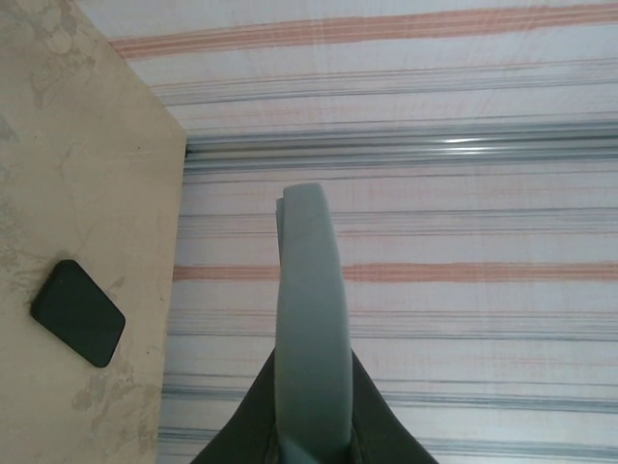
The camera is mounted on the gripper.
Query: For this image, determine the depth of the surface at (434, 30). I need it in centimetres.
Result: About 48.6 centimetres
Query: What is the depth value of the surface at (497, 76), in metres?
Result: About 0.570 metres
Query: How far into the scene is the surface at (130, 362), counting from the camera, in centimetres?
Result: About 55.3 centimetres
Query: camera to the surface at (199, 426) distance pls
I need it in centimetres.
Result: About 68.9 centimetres
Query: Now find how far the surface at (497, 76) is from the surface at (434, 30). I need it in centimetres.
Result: About 15.5 centimetres
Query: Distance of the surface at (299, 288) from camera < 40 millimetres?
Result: No
